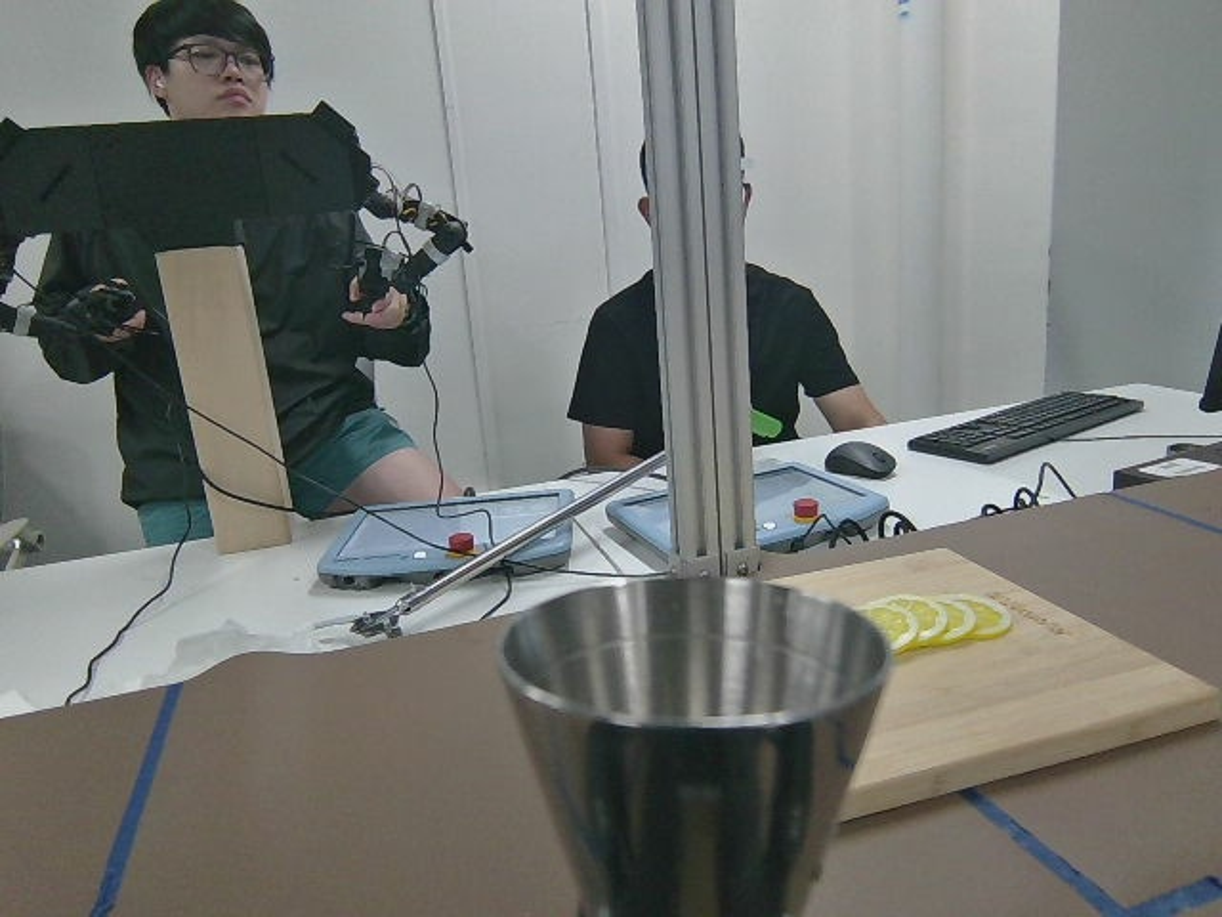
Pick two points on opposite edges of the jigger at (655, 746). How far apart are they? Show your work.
Real size ~ 8.1 cm
Edges: (527, 746), (862, 746)
Size in the image = 862 - 527 = 335 px
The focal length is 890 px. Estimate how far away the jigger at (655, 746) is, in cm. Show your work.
Depth = focal length * real size / size in the image = 890 * 8.1 / 335 = 21.5 cm
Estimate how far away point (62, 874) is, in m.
0.43
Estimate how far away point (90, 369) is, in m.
1.44
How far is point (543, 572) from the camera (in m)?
1.02
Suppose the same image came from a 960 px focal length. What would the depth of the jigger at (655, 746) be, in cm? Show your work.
Depth = focal length * real size / size in the image = 960 * 8.1 / 335 = 23.2 cm
